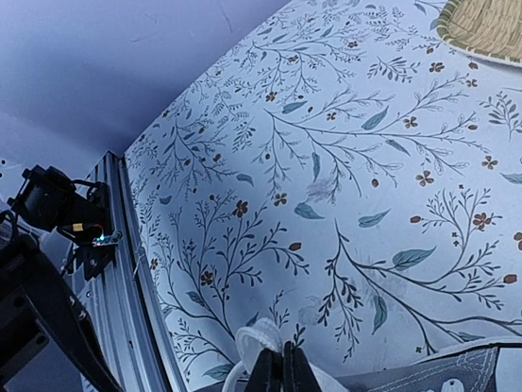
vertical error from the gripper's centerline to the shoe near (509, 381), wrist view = 4 cm down.
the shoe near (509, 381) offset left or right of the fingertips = 11 cm to the right.
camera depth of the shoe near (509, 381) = 11 cm.
